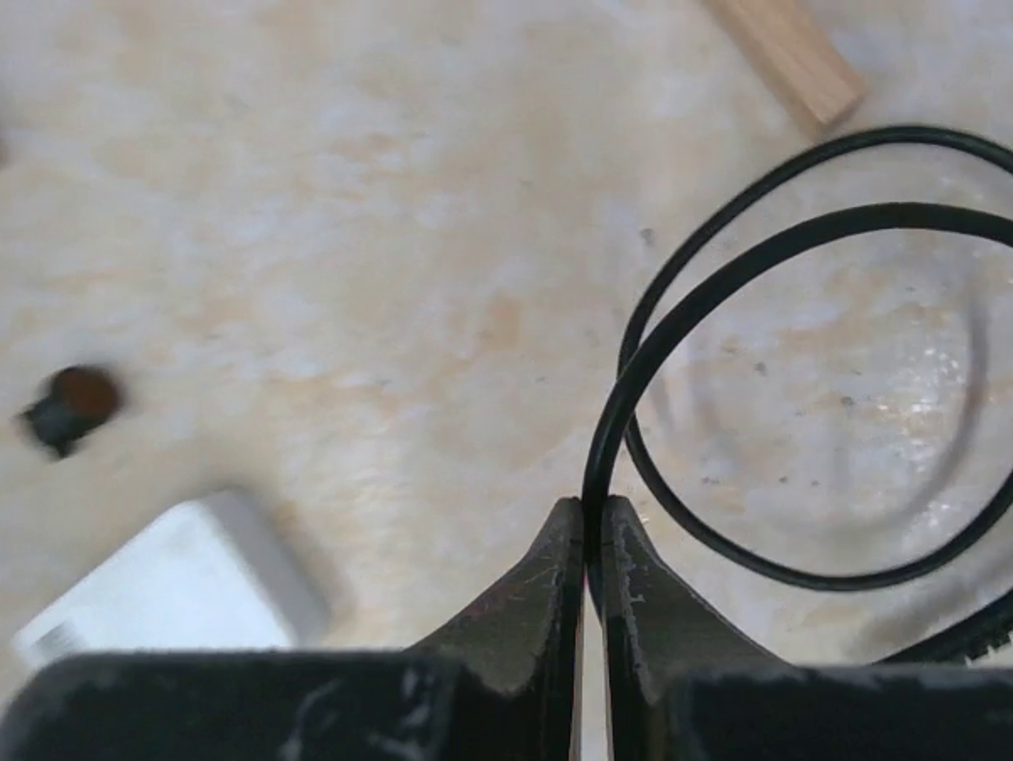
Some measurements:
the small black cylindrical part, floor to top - 2.0 cm.
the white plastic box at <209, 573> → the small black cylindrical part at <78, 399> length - 8.1 cm.
